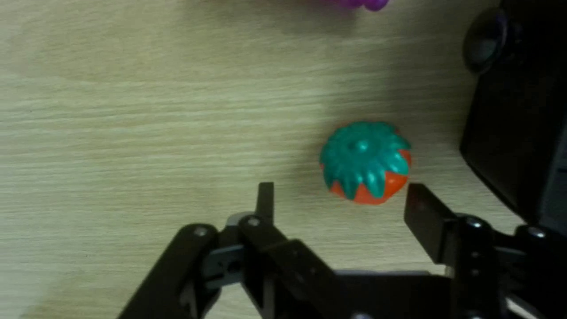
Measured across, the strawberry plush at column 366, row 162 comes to 4.7 centimeters.
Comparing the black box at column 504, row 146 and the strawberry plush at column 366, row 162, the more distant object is the strawberry plush.
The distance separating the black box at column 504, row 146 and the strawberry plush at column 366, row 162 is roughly 5.9 centimeters.
